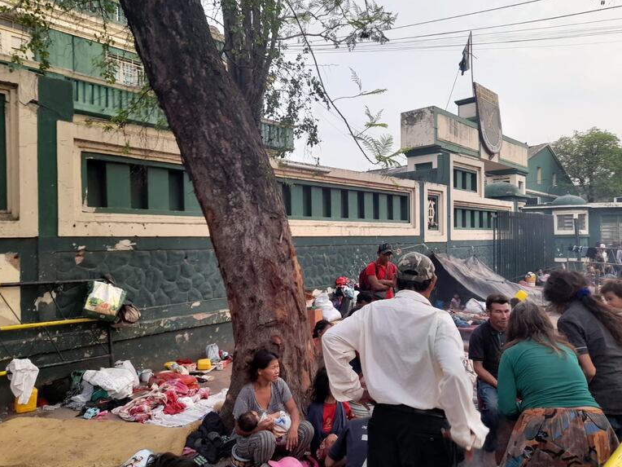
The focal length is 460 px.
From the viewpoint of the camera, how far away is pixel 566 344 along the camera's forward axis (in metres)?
2.64

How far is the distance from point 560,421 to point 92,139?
551cm

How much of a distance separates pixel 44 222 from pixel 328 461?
410 cm

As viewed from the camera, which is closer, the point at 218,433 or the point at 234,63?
the point at 218,433

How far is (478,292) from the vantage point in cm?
1004

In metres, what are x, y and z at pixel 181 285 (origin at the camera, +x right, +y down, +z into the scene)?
(-1.83, 0.74, 6.47)

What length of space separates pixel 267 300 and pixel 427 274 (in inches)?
77.4

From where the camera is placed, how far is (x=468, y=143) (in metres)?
16.0

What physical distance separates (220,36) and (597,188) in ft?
111

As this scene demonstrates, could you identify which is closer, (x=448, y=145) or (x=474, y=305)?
(x=474, y=305)

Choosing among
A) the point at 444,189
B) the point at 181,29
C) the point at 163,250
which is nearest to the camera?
the point at 181,29

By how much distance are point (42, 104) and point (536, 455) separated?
226 inches

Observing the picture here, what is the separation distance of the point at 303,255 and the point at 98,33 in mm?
8024

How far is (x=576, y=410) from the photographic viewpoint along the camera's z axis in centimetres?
239

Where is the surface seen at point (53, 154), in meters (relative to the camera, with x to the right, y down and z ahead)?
(-2.98, -0.91, 5.26)

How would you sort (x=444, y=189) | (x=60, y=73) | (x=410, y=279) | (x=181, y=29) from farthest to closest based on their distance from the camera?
(x=444, y=189)
(x=60, y=73)
(x=181, y=29)
(x=410, y=279)

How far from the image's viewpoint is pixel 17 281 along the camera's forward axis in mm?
4942

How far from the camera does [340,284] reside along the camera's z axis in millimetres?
8524

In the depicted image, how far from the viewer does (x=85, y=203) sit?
5.59 meters

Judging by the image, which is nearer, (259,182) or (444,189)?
(259,182)

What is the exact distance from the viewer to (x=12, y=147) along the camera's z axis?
198 inches

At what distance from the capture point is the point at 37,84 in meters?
5.17

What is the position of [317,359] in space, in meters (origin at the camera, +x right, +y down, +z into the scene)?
(0.06, 1.21, 4.39)
